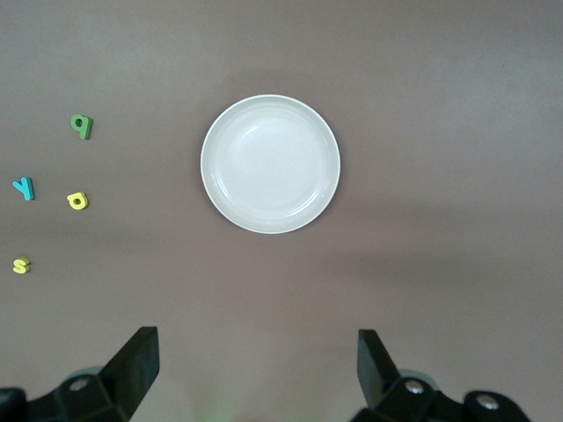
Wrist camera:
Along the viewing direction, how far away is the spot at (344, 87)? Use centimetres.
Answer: Looks like 47.8cm.
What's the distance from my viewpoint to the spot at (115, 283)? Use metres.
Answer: 0.561m or so.
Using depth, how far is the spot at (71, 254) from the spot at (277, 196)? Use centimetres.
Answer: They're about 34.9cm apart.
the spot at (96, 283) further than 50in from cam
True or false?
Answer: false
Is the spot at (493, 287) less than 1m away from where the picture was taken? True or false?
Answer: true
